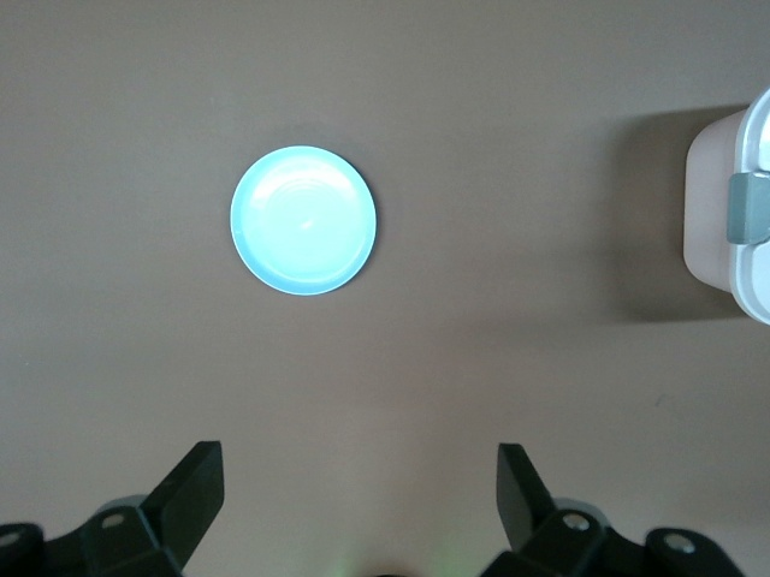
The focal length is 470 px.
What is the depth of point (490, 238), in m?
0.592
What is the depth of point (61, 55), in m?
0.578
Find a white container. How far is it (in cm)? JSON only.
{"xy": [728, 159], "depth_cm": 44.8}
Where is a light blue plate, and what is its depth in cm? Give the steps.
Location: (303, 219)
Endpoints: (303, 146), (303, 295)
Span in the image = 295 - 146 = 149 px
Actual span ≈ 18.6 cm
Depth = focal length * actual span / span in the image = 470 * 18.6 / 149 = 58.7 cm
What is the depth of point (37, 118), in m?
0.595
